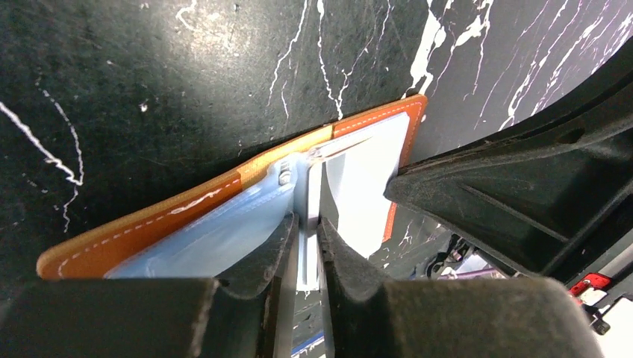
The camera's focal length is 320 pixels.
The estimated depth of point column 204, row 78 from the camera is 9 cm.
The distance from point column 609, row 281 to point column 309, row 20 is 15 cm.
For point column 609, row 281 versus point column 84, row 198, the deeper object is point column 609, row 281.
